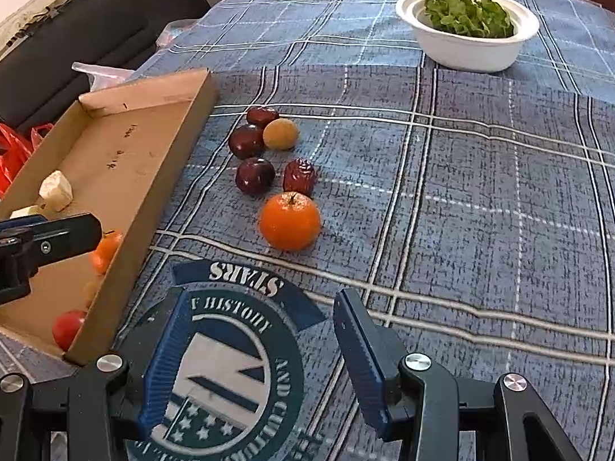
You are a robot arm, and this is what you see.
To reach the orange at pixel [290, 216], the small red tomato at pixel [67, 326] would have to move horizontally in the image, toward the right.
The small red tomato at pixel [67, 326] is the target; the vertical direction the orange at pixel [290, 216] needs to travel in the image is down.
